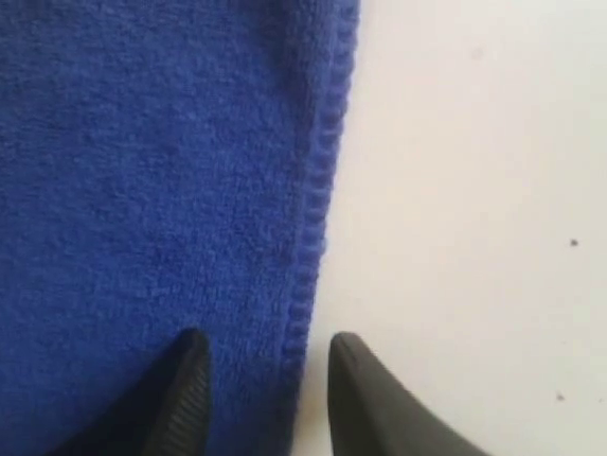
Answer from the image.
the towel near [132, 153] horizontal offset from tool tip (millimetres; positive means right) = -33
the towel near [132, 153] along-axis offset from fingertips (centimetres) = 2.9
